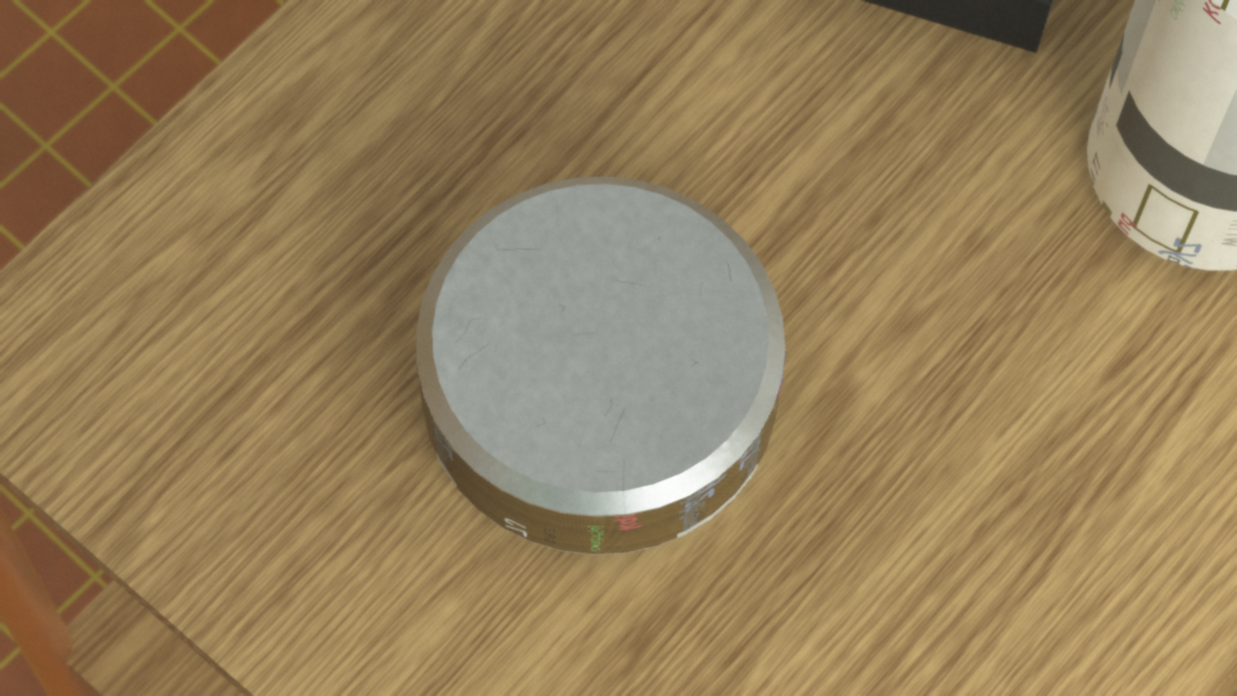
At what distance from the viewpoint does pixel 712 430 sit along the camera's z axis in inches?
25.06

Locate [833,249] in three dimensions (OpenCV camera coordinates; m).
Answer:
(0.053, -0.024, 0.694)

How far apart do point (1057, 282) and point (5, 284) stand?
257mm

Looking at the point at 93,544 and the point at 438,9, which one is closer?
the point at 93,544

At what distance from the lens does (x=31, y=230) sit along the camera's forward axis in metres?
1.183

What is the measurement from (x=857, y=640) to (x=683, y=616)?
0.133 feet

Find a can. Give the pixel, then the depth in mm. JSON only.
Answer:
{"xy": [600, 364], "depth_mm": 643}

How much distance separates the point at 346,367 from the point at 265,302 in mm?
27

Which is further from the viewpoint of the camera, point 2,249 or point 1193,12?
point 2,249

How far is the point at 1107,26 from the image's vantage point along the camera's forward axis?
71.9 centimetres

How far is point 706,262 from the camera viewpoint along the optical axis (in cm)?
65.3

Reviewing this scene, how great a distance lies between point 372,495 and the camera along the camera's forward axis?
2.188 ft

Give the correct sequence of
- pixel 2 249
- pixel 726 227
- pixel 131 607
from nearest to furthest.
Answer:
pixel 726 227 → pixel 131 607 → pixel 2 249

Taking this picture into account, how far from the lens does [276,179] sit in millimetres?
700

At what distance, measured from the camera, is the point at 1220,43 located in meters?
0.599

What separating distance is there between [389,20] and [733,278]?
127mm

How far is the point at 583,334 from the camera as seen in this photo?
2.118 ft

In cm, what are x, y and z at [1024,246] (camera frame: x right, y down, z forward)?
(10.0, -2.5, 69.5)
